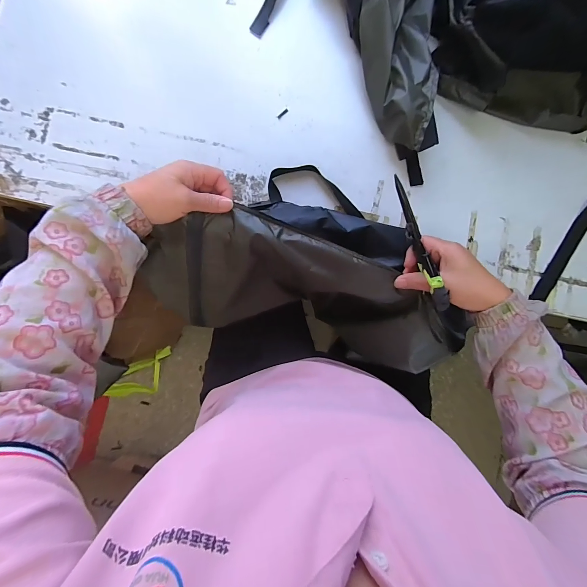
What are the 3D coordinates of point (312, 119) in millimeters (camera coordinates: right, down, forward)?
(30, -269, 444)

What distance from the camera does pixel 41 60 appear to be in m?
0.451

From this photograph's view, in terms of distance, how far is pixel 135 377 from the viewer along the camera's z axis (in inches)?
46.47

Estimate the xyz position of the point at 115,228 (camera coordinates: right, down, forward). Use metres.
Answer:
(-0.166, -0.064, 0.293)

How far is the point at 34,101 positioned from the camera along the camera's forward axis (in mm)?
455

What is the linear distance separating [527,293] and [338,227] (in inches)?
12.12

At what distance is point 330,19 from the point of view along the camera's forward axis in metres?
0.436

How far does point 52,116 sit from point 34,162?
74 mm

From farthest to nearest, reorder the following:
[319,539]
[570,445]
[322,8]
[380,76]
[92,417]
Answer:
[92,417] > [322,8] > [380,76] > [570,445] > [319,539]

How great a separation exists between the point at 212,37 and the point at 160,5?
88 millimetres

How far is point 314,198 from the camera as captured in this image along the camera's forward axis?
453mm

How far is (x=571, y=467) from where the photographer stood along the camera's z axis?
288 millimetres

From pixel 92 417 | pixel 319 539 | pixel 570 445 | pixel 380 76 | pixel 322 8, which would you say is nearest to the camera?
pixel 319 539

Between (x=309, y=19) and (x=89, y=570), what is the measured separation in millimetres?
643

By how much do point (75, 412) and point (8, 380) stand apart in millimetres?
58

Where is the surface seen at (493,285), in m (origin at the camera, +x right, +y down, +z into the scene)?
(0.230, -0.011, 0.330)

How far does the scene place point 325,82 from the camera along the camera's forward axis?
1.441 ft

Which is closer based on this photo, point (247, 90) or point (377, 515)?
point (377, 515)

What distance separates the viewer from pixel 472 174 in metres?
0.448

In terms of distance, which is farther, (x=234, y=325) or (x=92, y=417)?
(x=92, y=417)

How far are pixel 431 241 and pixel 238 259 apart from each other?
0.250 metres

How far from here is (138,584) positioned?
17.3 cm

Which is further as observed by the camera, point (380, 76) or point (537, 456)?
point (380, 76)
